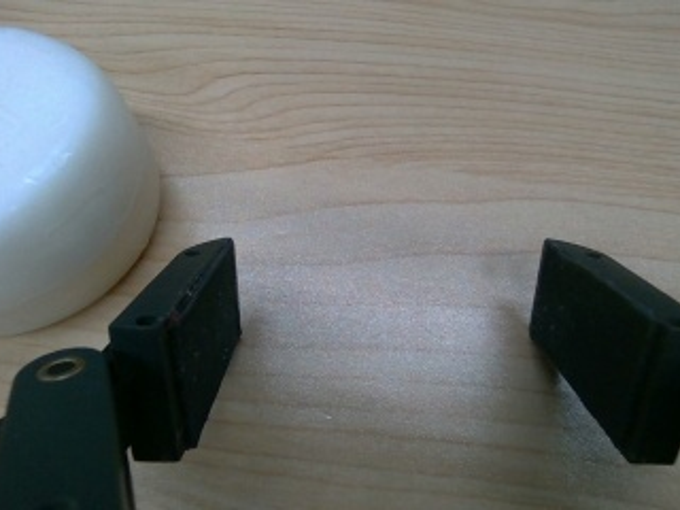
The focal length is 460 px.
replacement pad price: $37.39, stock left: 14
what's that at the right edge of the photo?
a black gripper finger

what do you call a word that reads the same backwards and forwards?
a palindrome

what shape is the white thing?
it's round with smooth, curved sides, like a dome or an upside-down bowl.

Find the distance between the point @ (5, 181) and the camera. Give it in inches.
Around 3.2 inches.

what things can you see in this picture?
a rounded white object, black gripper fingers, a wood-grain surface

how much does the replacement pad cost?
$37.39

